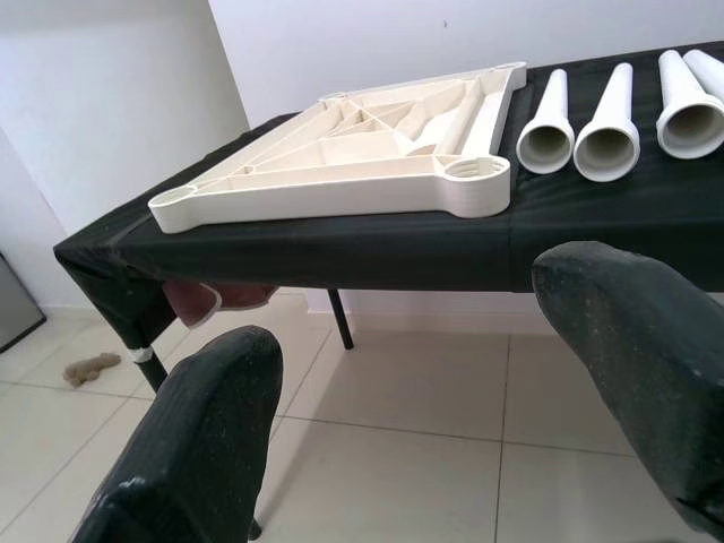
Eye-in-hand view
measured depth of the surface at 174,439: 6 cm
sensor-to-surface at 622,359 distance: 7 cm
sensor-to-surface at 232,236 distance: 43 cm
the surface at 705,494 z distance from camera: 6 cm
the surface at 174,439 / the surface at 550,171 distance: 36 cm
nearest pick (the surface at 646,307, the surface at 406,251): The surface at 646,307
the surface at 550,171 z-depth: 36 cm
